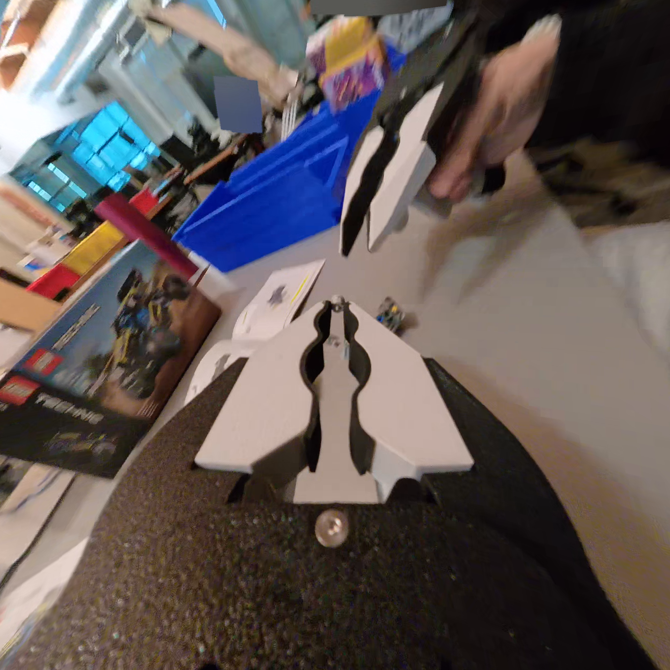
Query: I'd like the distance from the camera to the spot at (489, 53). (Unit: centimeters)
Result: ~63.3 cm.
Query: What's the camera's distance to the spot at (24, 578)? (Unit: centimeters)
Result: ~29.6 cm.
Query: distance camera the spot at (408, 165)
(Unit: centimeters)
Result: ~16.1 cm.
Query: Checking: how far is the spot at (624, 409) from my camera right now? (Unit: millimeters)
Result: ~140 mm.
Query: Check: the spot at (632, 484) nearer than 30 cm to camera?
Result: Yes.
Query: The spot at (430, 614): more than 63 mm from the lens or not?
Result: No.
